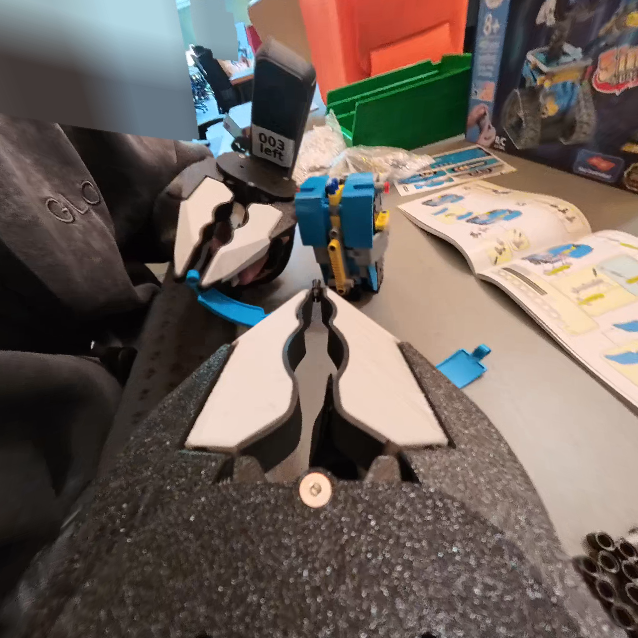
<question>For this image, determine the depth of the spot at (495, 492). [cm]</question>
<answer>5.5</answer>
<question>From this vantage point, how far off is the grey table seen at (431, 310)? [cm]</question>
<answer>25.4</answer>
<question>What's the depth to the open instruction booklet seen at (517, 262)? [cm]</question>
<answer>25.9</answer>
<question>how much farther is the sticker sheet seen at (455, 169) compared to the spot at (576, 470)
[cm]</question>
<answer>28.6</answer>
<question>Estimate the distance from the camera to the flat blue panel seen at (462, 368). [cm]</question>
<answer>20.5</answer>
<question>Can you tell how far the spot at (561, 489) is from the camera? [cm]</question>
<answer>14.9</answer>
